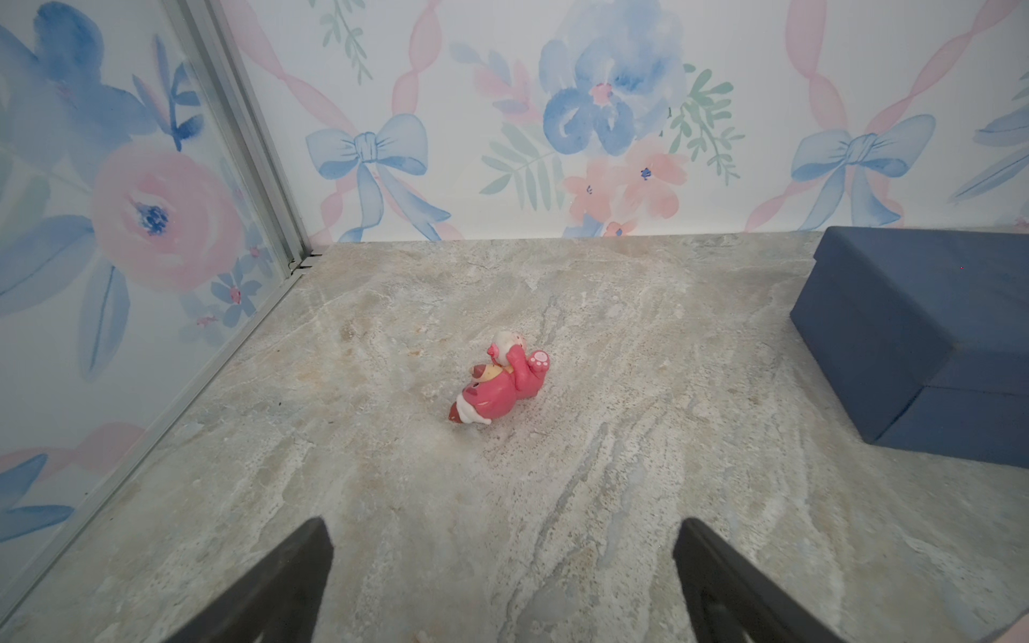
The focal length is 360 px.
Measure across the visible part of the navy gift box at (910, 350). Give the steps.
Physical span ~ 14.3 cm
Opposite edges: (908, 449), (914, 230)
Span in pixels = sqrt((914 - 908)**2 + (449 - 230)**2) = 219 px
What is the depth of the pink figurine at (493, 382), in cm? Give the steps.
Physical span ~ 3.4 cm
Opposite edges: (473, 367), (516, 399)
Span in pixels = sqrt((516 - 473)**2 + (399 - 367)**2) = 54 px
Depth = focal length * physical span / span in pixels = 360 * 3.4 / 54 = 22.7 cm
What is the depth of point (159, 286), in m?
0.319
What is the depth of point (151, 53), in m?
0.318
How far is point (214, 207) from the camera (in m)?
0.379
